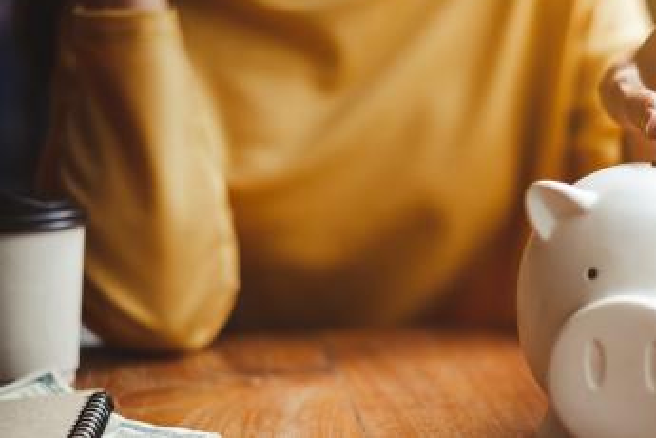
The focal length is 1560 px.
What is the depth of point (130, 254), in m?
1.094
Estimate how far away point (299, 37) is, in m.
1.213
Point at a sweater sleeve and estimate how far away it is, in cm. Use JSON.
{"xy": [143, 179], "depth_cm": 109.6}
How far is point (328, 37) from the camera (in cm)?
121.0
